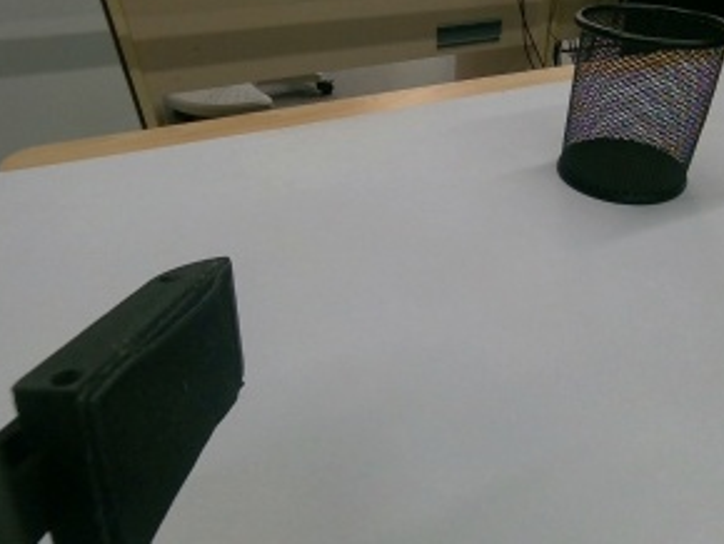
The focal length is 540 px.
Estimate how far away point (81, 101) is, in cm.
123.6
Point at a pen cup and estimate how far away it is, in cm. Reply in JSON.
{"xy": [655, 48], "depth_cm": 27.9}
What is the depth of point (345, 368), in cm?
22.4
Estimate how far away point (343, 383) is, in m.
0.217
